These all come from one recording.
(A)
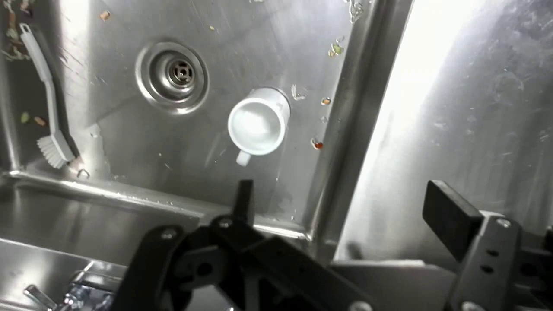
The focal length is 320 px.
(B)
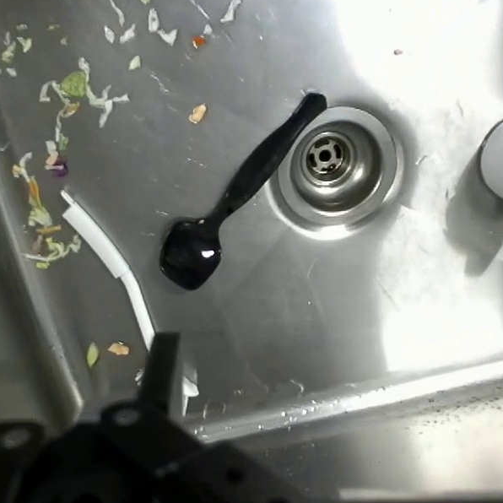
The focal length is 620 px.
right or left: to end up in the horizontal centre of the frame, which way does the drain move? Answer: Left.
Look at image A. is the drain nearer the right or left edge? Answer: Left.
